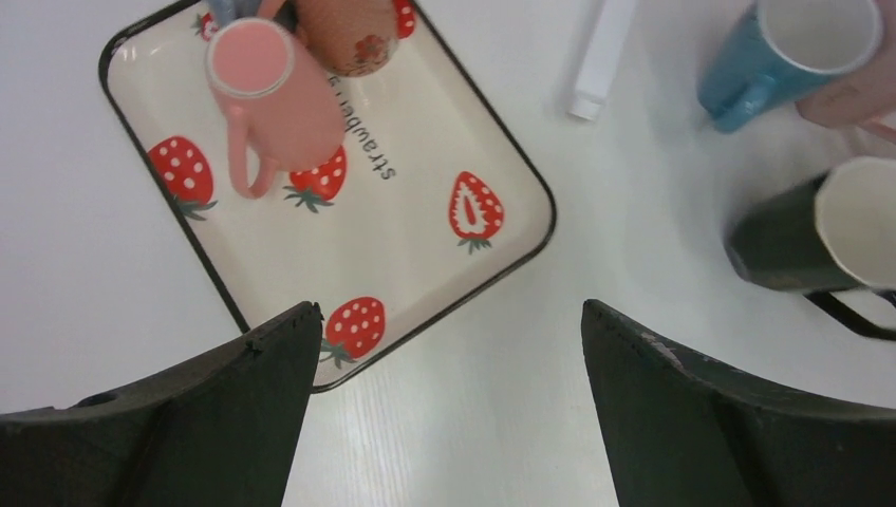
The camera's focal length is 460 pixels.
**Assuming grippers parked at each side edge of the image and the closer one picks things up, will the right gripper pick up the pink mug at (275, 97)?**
no

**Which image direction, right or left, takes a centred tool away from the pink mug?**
right

